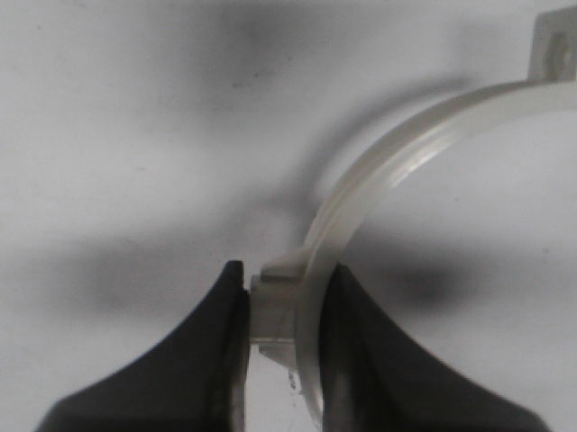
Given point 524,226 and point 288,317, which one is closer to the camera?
point 288,317

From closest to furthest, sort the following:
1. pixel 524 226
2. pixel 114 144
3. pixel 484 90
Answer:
pixel 484 90 < pixel 114 144 < pixel 524 226

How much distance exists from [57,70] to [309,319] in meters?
0.099

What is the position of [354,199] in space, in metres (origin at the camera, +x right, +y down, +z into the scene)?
(0.016, 0.001, 0.108)

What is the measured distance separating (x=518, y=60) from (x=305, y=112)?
0.229 feet

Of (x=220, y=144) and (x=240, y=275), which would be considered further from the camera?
(x=220, y=144)

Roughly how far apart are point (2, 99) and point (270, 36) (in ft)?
0.258

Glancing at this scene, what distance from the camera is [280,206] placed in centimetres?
14.3

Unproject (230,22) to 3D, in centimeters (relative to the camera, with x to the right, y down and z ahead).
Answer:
(-1.7, -5.1, 13.0)

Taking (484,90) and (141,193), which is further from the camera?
(141,193)

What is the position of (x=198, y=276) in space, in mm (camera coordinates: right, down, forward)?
(-30, 26, 145)

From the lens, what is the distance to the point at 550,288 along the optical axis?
0.163 meters

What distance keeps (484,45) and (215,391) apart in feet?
0.417

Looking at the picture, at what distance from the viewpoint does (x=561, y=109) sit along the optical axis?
0.350 ft

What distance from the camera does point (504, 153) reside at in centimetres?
14.9

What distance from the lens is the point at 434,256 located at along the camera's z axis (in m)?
0.154

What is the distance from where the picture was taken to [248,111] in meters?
0.135

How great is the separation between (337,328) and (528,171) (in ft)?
0.310

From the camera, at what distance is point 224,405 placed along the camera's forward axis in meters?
0.073

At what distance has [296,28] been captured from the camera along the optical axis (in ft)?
0.433

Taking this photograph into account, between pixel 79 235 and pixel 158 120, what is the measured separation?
0.043 meters

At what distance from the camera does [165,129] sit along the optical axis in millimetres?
134

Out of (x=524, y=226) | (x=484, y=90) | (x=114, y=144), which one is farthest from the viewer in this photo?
(x=524, y=226)
